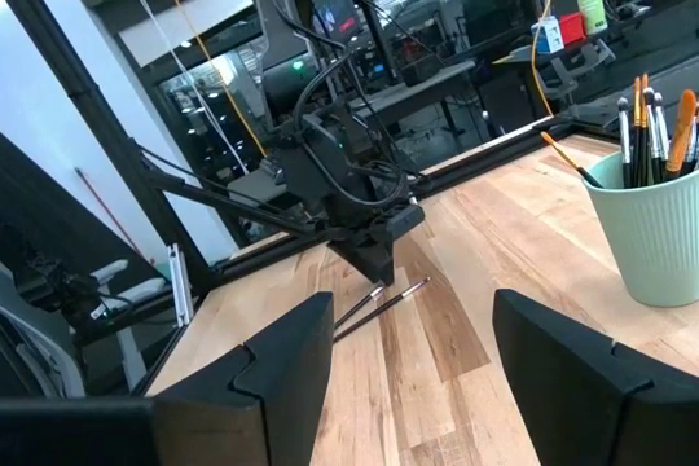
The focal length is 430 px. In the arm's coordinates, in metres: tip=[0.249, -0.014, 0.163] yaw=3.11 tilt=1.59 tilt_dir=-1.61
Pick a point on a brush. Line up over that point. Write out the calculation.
Brush: at (593, 181)
Going straight down, the gripper lands: below the picture
Offset right in the picture: about 0.131 m
Offset up in the picture: about 0.220 m
Picture right, in the arm's axes = (cos(yaw), sin(yaw)) = (cos(3.11), sin(3.11)) = (-1.000, 0.032)
Picture up, in the arm's axes = (-sin(yaw), cos(yaw)) = (-0.032, -1.000)
Move = offset right * picture right + offset up * picture up = 0.131 * (-1.000, 0.032) + 0.220 * (-0.032, -1.000) = (-0.138, -0.216) m
Target = tip + move = (0.249, -0.014) + (-0.138, -0.216) = (0.111, -0.230) m
Distance to move = sqrt((-0.138)^2 + (-0.216)^2) = 0.256 m
Lined up before the move (within 0.02 m)? 0.256 >= 0.02, so no
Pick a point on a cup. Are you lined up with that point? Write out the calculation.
Cup: at (655, 218)
Going straight down, the gripper lands: below the picture
Offset right in the picture: about 0.144 m
Offset up in the picture: about 0.169 m
Picture right, in the arm's axes = (cos(yaw), sin(yaw)) = (cos(3.11), sin(3.11)) = (-1.000, 0.032)
Picture up, in the arm's axes = (-sin(yaw), cos(yaw)) = (-0.032, -1.000)
Move = offset right * picture right + offset up * picture up = 0.144 * (-1.000, 0.032) + 0.169 * (-0.032, -1.000) = (-0.149, -0.164) m
Target = tip + move = (0.249, -0.014) + (-0.149, -0.164) = (0.100, -0.178) m
Distance to move = sqrt((-0.149)^2 + (-0.164)^2) = 0.222 m
Lined up (within 0.02 m)? 0.222 >= 0.02, so no
